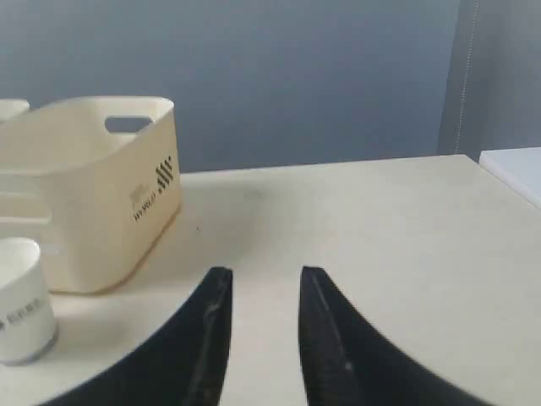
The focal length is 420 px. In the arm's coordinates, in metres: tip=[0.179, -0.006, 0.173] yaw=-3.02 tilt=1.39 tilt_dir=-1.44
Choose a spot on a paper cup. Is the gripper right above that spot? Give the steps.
Paper cup: pixel (24, 299)
Spot straight below the gripper: below the image
Offset right in the image ~ -0.207 m
Offset up in the image ~ 0.162 m
Image right, in the arm's axes = (cos(yaw), sin(yaw)) = (cos(-3.02), sin(-3.02)) = (-0.993, -0.121)
Image up, in the arm's axes = (-sin(yaw), cos(yaw)) = (0.121, -0.993)
Move = offset right * image right + offset up * image up = -0.207 * (-0.993, -0.121) + 0.162 * (0.121, -0.993) = (0.225, -0.136) m
Goal = tip + move = (0.179, -0.006) + (0.225, -0.136) = (0.404, -0.142) m
Distance to move = sqrt(0.225**2 + (-0.136)**2) = 0.263 m
Lined up (within 0.02 m)? 0.263 >= 0.02, so no
